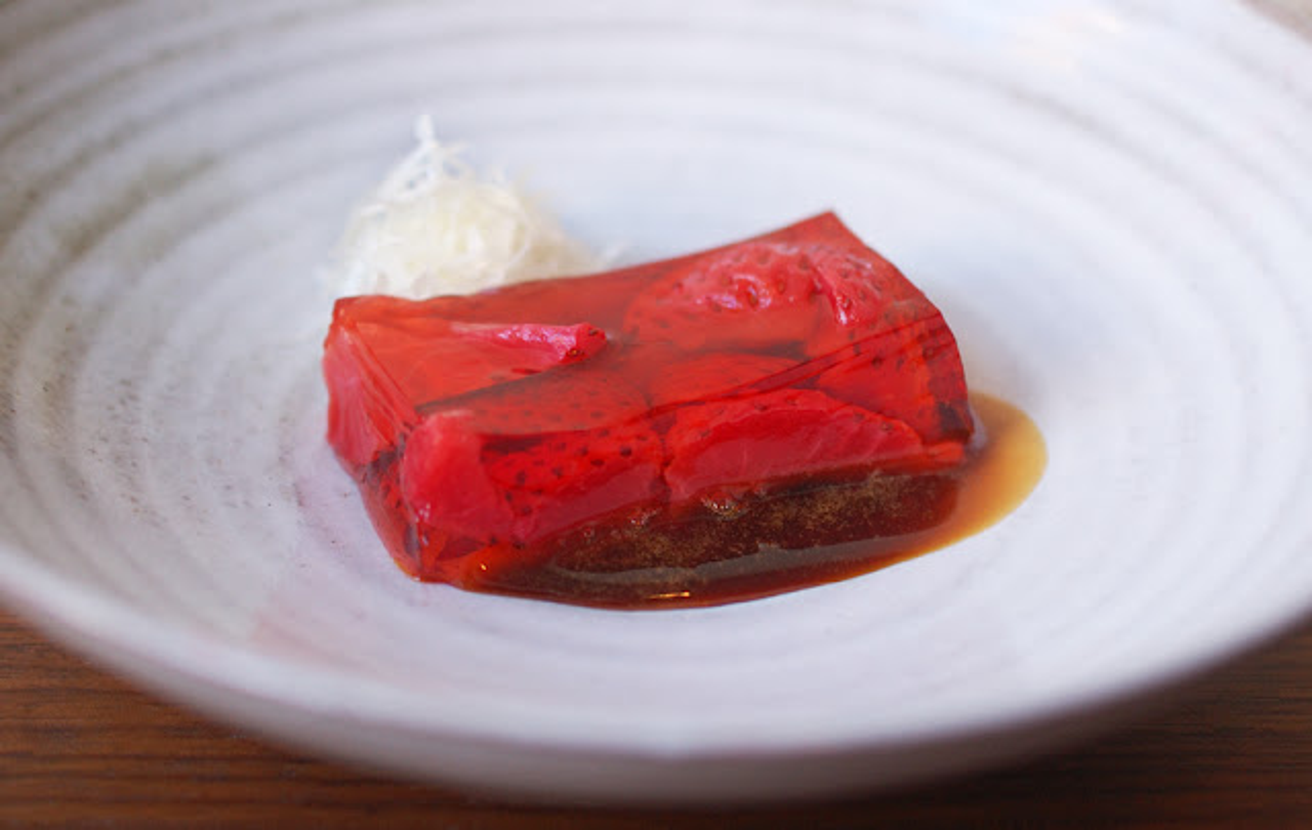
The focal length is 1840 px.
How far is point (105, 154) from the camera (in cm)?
24.5
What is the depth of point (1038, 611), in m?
0.194
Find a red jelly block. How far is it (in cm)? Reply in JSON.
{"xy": [638, 404], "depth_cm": 21.0}
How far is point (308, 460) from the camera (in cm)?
22.4
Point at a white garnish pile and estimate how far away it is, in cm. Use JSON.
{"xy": [447, 232], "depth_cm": 25.4}
